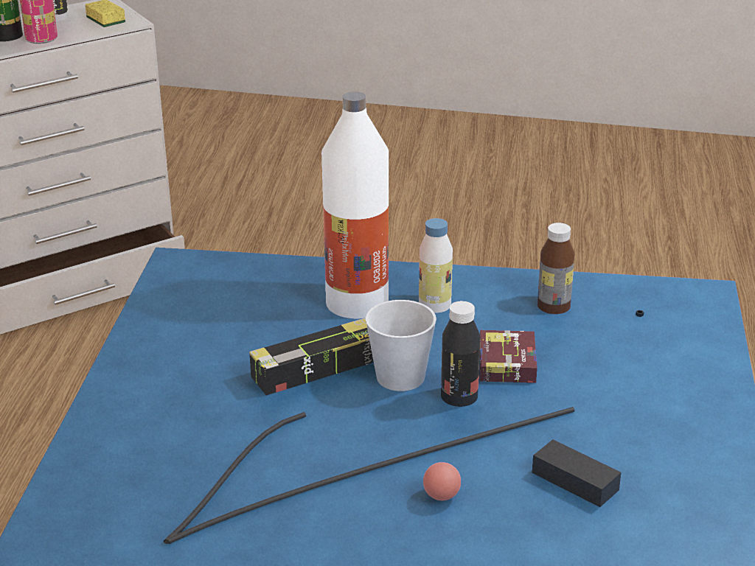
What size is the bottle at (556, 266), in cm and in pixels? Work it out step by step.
Physical size ≈ 12.9 cm
Edges: (553, 313), (559, 223)
Apparent size = √((559 − 553)² + (313 − 223)²) = 90 px
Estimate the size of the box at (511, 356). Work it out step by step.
Physical size ≈ 7.1 cm
Edges: (480, 356), (535, 356)
Apparent size = 535 − 480 = 55 px
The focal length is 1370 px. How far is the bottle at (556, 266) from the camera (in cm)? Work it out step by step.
Depth = focal length × physical size / apparent size = 1370 × 12.9 / 90 = 196.4 cm
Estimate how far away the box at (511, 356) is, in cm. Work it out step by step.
Depth = focal length × physical size / apparent size = 1370 × 7.1 / 55 = 176.9 cm
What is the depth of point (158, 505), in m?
1.547
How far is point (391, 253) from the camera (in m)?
3.646
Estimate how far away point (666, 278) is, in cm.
197.0
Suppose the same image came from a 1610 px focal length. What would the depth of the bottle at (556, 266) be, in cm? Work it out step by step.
Depth = focal length × physical size / apparent size = 1610 × 12.9 / 90 = 230.8 cm
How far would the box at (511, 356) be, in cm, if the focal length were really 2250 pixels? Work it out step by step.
Depth = focal length × physical size / apparent size = 2250 × 7.1 / 55 = 290.5 cm
